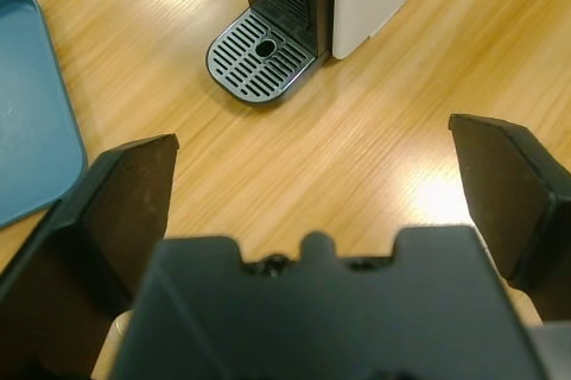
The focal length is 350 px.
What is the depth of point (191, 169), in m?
0.314
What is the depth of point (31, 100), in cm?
33.5
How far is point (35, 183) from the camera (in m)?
0.311
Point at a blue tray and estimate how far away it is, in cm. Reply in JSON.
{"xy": [4, 152], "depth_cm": 32.0}
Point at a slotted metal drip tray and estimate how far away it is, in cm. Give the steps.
Position in the image: (254, 59)
Endpoints: (227, 89), (282, 32)
Size in the image = sqrt((282 - 227)**2 + (89 - 32)**2) = 79 px
Physical size ~ 7.4 cm
Distance = focal length * physical size / size in the image = 350 * 7.4 / 79 = 32.8 cm
